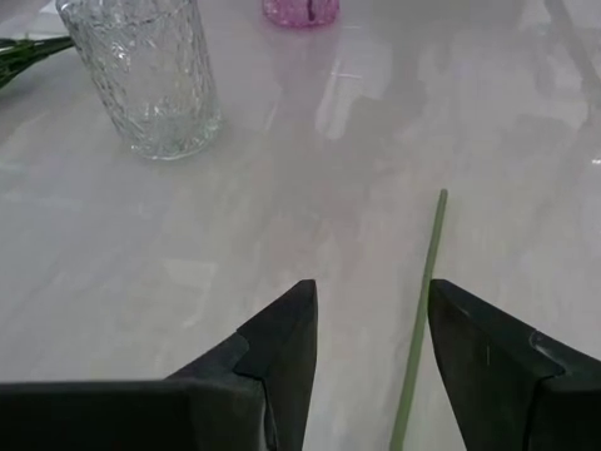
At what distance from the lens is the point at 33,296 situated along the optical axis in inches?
7.77

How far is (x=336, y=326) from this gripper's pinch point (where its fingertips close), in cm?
7.8

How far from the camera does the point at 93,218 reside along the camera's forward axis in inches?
8.89

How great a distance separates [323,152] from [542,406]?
0.213 m

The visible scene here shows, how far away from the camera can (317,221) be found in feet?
0.722

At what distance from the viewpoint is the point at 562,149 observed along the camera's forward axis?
0.250 metres

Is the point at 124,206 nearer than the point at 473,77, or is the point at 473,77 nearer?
the point at 124,206

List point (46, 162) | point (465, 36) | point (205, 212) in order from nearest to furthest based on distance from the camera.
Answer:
1. point (205, 212)
2. point (46, 162)
3. point (465, 36)

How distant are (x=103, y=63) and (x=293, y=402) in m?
0.193

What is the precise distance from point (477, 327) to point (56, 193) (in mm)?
238

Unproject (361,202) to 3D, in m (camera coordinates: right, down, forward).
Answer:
(0.035, -0.013, 0.227)

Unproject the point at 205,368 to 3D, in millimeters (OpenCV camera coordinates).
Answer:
(-14, 22, 63)

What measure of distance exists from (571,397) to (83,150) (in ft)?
0.907

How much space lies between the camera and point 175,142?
0.792ft

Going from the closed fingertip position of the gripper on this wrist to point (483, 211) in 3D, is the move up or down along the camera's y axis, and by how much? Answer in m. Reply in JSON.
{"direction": "up", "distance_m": 0.029}

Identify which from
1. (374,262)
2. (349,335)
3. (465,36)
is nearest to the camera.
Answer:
(349,335)

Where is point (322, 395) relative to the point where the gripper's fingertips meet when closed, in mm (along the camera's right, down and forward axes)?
(-10, 49, 56)

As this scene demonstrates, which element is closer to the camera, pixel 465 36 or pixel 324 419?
pixel 324 419

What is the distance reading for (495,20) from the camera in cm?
35.9

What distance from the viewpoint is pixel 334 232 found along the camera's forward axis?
21.5cm

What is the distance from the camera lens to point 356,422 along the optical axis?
6.17 inches

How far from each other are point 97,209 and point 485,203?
216mm

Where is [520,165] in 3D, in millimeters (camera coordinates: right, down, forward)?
(138, -37, 242)

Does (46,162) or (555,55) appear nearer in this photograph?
(46,162)

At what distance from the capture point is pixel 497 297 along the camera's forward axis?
187 millimetres

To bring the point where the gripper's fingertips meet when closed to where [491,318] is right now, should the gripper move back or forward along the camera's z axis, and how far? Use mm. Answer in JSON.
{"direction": "back", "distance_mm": 31}
